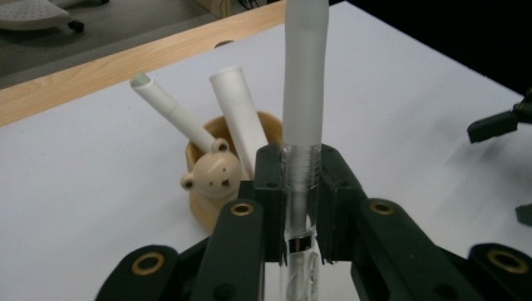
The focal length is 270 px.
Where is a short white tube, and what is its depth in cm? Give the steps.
Location: (227, 80)
Edge pixels: (229, 127), (257, 116)
Size in the image = √((257 − 229)² + (127 − 116)²) = 30 px
True size ≈ 2.1 cm
Depth = focal length × true size ÷ size in the image = 270 × 2.1 ÷ 30 = 18.9 cm
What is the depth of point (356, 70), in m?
0.385
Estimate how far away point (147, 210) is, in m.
0.238
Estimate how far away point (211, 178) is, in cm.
14.8
